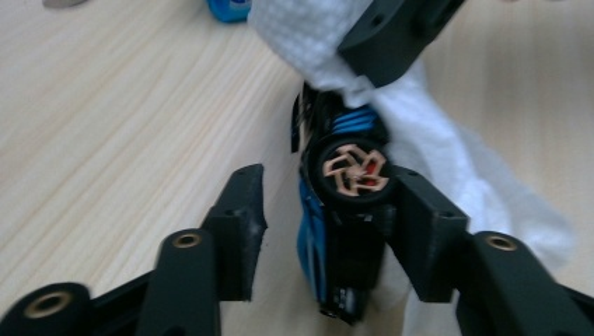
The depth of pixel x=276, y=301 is 5.0in.
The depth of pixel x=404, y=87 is 3.8in.
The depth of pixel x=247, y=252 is 2.9in.
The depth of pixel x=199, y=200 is 6.1in.
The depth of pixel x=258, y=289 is 5.1in.
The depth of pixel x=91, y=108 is 7.6in.
